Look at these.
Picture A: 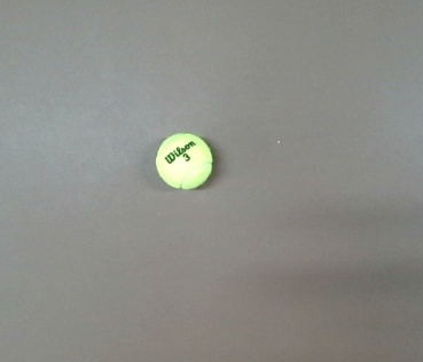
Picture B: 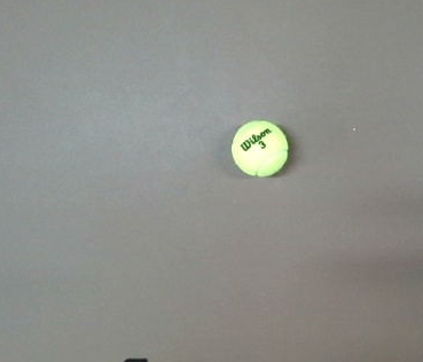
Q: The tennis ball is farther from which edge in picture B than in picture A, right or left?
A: left
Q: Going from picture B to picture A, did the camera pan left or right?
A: right
